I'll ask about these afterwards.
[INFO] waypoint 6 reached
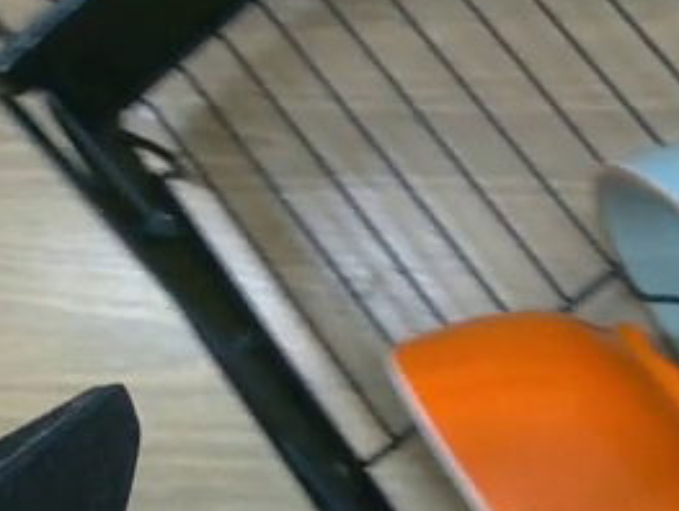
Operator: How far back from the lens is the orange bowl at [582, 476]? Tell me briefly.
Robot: Approximately 8.5 inches.
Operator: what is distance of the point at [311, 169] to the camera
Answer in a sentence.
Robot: That's 14.4 inches.
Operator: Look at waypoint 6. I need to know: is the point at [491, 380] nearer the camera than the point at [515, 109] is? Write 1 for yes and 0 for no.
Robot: 1
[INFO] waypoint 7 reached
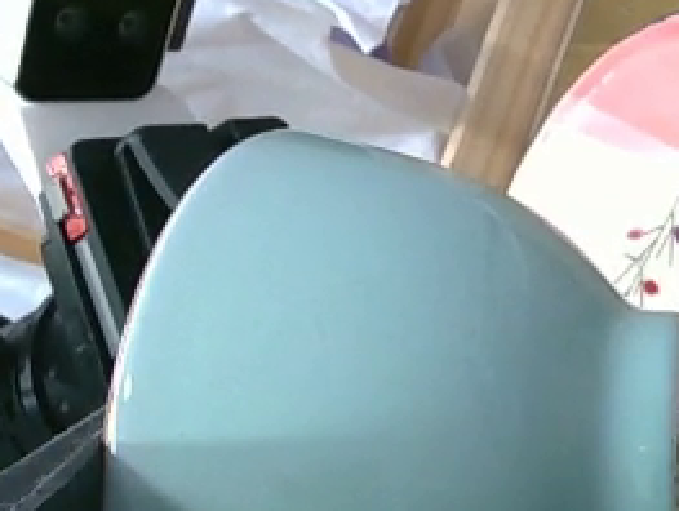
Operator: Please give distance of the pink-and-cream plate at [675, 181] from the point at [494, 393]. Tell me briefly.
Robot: 13.7 inches or so.
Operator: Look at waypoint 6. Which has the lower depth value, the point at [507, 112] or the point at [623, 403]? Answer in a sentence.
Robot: That would be the point at [623, 403].
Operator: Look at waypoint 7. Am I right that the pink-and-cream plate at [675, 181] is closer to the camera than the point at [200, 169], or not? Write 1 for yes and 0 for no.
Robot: 0
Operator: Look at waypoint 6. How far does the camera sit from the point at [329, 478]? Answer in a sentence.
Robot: The point at [329, 478] sits about 11.2 inches away.
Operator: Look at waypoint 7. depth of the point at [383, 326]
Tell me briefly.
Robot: Roughly 4.9 inches from the viewpoint.
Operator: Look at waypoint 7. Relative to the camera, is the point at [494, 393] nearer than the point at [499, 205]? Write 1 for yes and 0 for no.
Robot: 1
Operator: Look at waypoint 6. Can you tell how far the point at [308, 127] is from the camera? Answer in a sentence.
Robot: It's roughly 14.5 inches from the lens.
